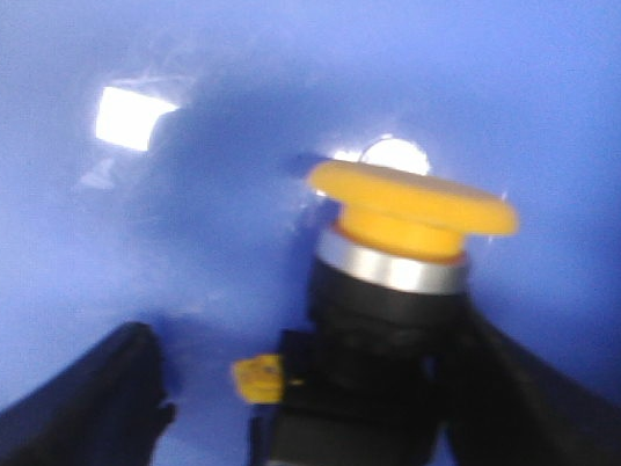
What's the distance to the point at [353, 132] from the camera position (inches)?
~4.8 inches.
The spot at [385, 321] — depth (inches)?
~3.9 inches.
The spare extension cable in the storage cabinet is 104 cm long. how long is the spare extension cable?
The spare extension cable is 104 cm long.
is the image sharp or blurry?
It's blurry and grainy overall, with a few bright glare spots on the surface.
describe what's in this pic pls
A blurry close-up of a black cylindrical object with a silver ring and a flat orange-yellow top, against a shiny blue surface, with dark out-of-focus shapes at the lower left and right.
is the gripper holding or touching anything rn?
I can't tell for sure, but a black cylindrical part with a silver band and an orange-yellow top sits between the dark, blurry shapes at the bottom edge.
